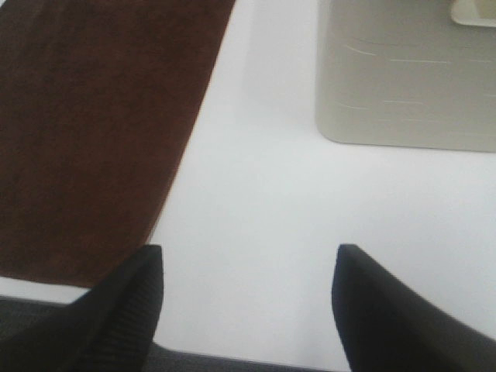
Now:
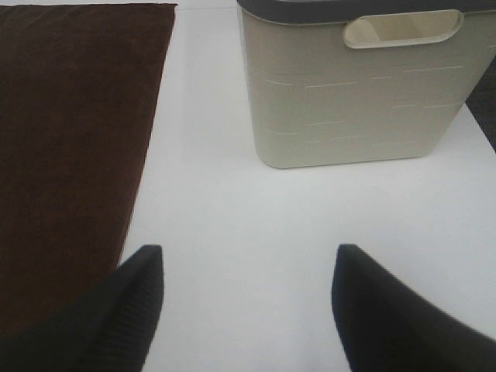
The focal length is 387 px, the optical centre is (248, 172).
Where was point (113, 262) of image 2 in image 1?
[155, 212]
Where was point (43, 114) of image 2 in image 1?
[104, 48]
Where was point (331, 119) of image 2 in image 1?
[409, 100]
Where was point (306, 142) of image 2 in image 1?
[374, 120]
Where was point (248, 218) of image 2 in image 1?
[296, 191]
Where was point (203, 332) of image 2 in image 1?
[234, 297]
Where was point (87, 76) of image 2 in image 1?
[152, 13]
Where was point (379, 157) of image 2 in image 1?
[452, 148]
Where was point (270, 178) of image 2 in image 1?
[325, 152]
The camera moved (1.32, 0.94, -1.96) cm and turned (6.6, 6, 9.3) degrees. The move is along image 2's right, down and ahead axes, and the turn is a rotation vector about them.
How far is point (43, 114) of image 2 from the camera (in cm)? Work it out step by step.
Match in image 1: (104, 48)
Lens distortion: small
Without the rotation = (104, 48) rotated by (-6.6, -6, -9.3) degrees = (45, 119)
Disparity in y = 119 - 114 = 5 px, too small to triangulate
Depth by eye ≈ 49.8 cm
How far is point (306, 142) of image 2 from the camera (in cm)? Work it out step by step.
Match in image 1: (374, 120)
Lens distortion: small
Without the rotation = (374, 120) rotated by (-6.6, -6, -9.3) degrees = (323, 150)
Disparity in x = 323 - 306 = 17 px
Pixels from centre = 323 - 248 = 75 px
Depth = (focal length × move right - pixels from centre × move ahead) / disparity = (387 × 1.32 - 75 × (-1.96)) / 17 = (510.84 - (-147)) / 17 = 657.84 / 17 = 38.7 cm
